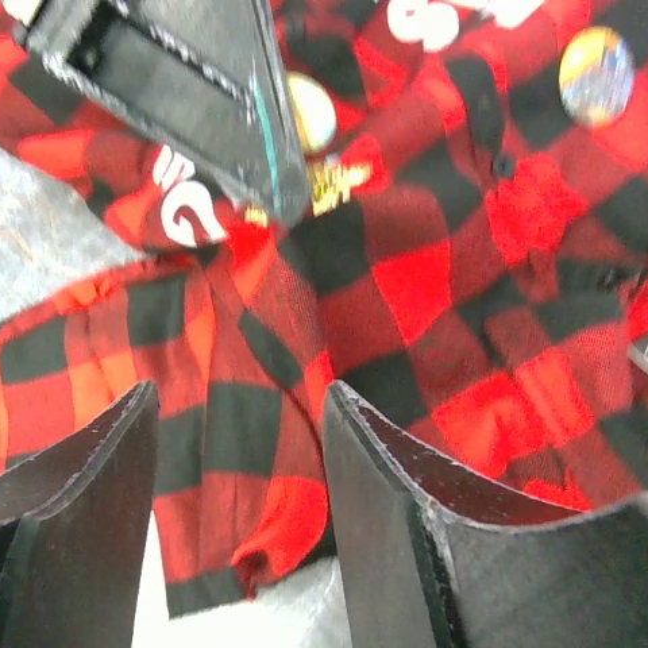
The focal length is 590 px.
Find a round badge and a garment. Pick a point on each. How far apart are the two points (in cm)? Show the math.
Round badge: pixel (596, 70), depth ≈ 27.6 cm
Garment: pixel (544, 242), depth ≈ 26.8 cm
Offset in the image plane ≈ 8.8 cm
Depth offset = 27.6 - 26.8 = 0.8 cm
Straight-line distance = √(offset in the image plane² + depth offset²) = √(8.8² + 0.8²) = 8.8 cm
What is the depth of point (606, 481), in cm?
23.2
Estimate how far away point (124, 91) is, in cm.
16.7
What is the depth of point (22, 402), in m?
0.300
